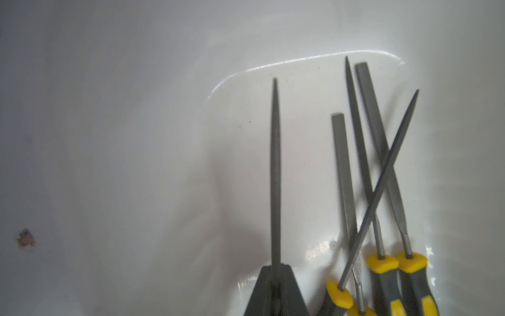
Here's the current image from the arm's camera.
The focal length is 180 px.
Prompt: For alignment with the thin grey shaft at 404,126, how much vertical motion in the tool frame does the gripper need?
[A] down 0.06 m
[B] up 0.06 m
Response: [B] up 0.06 m

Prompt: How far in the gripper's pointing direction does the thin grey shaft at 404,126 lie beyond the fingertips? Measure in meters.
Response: 0.05 m

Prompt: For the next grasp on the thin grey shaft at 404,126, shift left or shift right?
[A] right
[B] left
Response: [A] right

